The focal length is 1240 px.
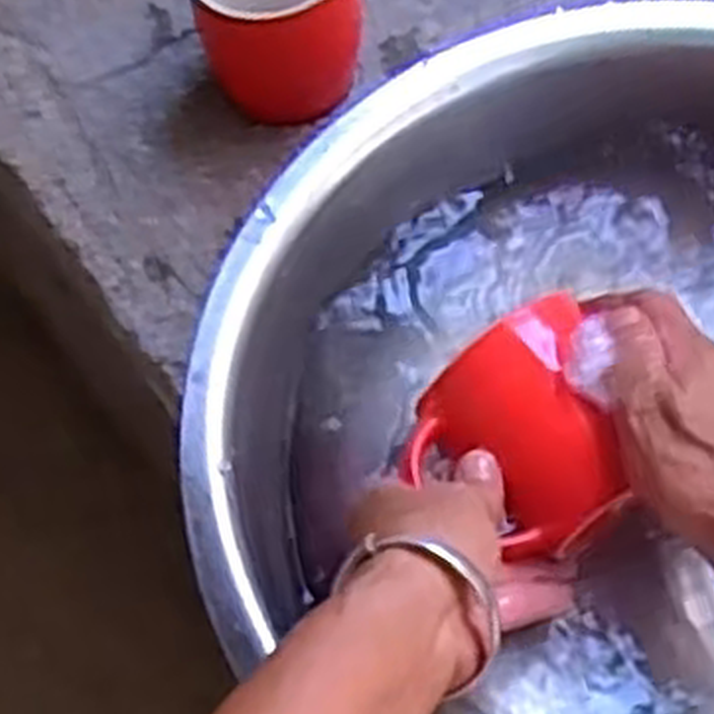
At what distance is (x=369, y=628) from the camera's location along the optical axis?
0.367 metres

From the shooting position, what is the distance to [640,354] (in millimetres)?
459

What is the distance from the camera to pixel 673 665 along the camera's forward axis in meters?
0.482

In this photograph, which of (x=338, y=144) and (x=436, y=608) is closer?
(x=436, y=608)

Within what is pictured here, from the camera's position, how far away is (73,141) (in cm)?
64.6

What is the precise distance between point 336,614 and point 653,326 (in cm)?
18.3

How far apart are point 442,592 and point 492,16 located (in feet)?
1.224

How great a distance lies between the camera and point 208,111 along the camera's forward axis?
2.123 ft

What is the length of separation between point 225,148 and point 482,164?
0.512 feet

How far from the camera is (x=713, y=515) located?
0.417 meters

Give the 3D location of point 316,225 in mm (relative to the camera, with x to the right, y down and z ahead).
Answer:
(-16, -51, 487)

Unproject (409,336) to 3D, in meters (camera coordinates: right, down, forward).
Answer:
(0.022, -0.008, 0.511)

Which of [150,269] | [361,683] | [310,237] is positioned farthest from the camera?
[150,269]

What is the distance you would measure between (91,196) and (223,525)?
0.854 ft

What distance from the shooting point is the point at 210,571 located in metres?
0.413

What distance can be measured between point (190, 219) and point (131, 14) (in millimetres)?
139

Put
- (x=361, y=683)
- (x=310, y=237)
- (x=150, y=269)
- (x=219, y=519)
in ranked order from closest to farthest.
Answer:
(x=361, y=683)
(x=219, y=519)
(x=310, y=237)
(x=150, y=269)

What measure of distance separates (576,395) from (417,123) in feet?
0.420

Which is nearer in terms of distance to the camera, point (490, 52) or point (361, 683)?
point (361, 683)

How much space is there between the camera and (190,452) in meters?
0.432

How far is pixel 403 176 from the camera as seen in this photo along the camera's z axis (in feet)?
1.691

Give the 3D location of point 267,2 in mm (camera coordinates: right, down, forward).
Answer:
(-41, -162, 583)
